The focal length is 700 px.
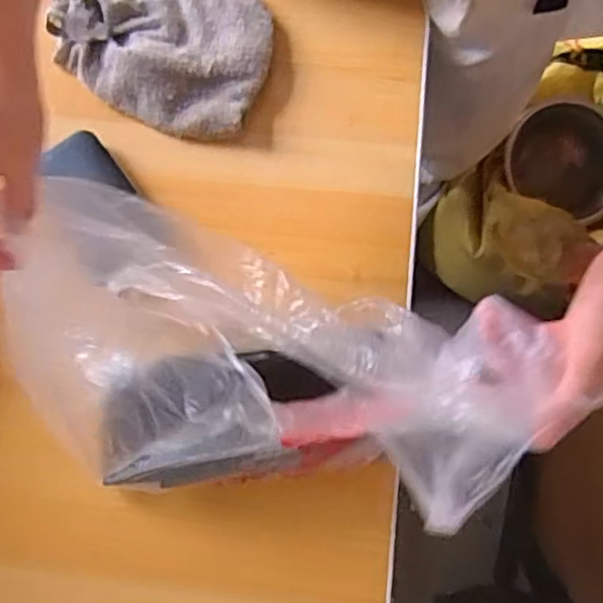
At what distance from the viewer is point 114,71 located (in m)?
0.66

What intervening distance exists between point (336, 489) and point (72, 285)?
273mm

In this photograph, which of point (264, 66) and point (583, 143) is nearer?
point (264, 66)

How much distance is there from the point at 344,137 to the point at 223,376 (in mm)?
281

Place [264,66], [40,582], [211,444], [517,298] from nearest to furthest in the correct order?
[211,444] → [40,582] → [264,66] → [517,298]

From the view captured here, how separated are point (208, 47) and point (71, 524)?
44.4 cm

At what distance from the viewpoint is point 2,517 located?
1.891 ft

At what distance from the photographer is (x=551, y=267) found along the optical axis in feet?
3.06

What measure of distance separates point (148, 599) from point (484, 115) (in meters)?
0.63

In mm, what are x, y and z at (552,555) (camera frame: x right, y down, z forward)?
(262, 265, 730)

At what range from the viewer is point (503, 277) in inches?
39.28

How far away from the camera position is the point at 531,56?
689mm

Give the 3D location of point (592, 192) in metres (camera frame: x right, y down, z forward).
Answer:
(0.425, -0.159, 1.030)

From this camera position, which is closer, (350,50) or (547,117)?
(350,50)

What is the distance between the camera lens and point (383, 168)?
2.138ft

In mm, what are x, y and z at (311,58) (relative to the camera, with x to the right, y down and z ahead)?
(9, -237, 688)

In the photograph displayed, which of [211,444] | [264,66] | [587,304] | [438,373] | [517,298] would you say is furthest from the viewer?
[517,298]

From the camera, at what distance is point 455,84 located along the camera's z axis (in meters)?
0.79

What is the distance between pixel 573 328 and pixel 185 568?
0.37 metres

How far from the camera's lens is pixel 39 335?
540 mm

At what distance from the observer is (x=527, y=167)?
1.03 meters

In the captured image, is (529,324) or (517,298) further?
(517,298)

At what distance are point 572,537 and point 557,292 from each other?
0.38 metres
